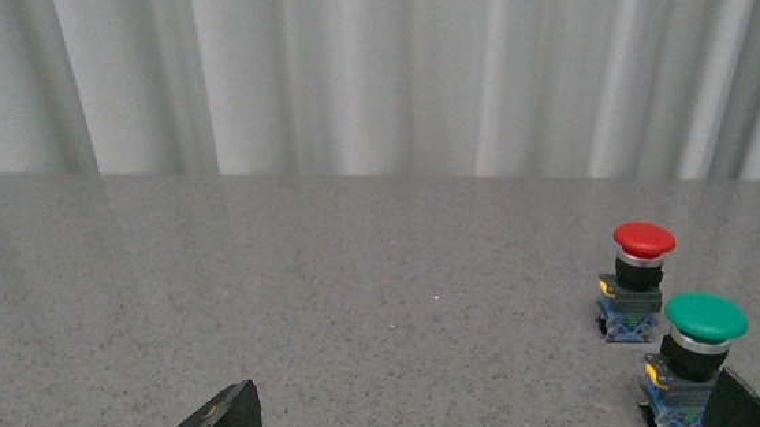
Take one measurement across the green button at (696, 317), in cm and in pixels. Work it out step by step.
Actual size ≈ 3.6 cm
Edges: (669, 317), (745, 317)
Apparent size = 745 - 669 = 76 px
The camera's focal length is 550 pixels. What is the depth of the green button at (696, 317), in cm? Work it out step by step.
Distance = focal length * actual size / apparent size = 550 * 3.6 / 76 = 26.1 cm
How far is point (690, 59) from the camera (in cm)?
62.4
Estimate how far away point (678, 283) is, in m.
0.445
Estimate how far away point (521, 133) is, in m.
0.654
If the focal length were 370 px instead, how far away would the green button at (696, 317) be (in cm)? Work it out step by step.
Distance = focal length * actual size / apparent size = 370 * 3.6 / 76 = 17.5 cm
